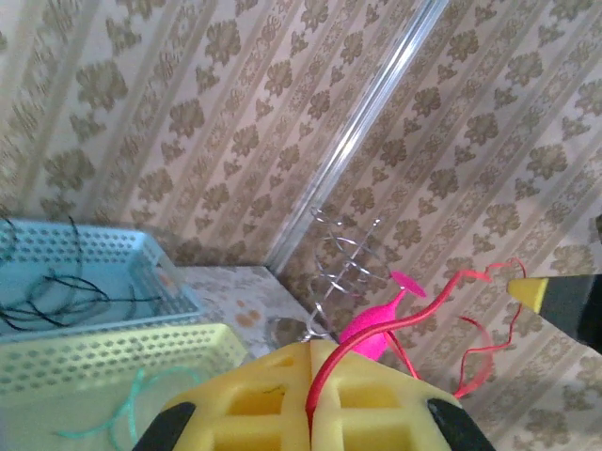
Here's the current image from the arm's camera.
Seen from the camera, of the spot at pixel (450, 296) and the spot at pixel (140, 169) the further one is the spot at pixel (450, 296).
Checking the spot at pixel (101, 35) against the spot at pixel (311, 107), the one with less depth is the spot at pixel (101, 35).
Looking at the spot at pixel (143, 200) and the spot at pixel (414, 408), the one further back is the spot at pixel (143, 200).
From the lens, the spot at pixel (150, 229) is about 695 millimetres away.
